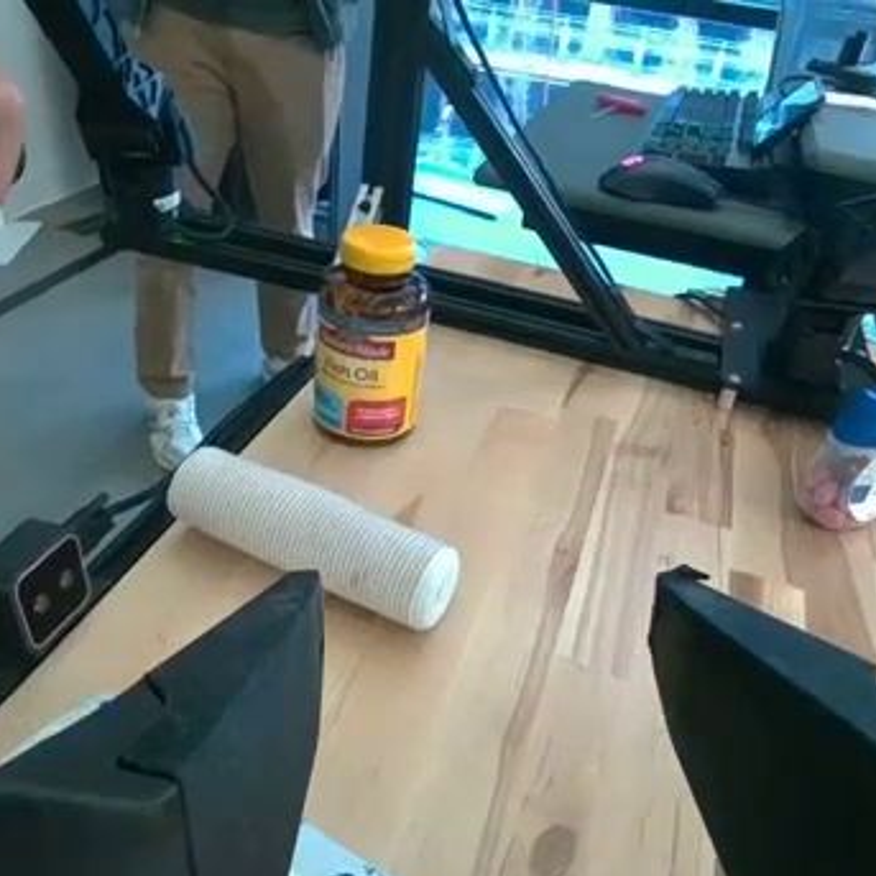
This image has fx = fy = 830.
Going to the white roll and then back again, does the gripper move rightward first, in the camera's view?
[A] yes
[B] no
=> [B] no
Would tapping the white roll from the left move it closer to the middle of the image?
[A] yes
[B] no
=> [A] yes
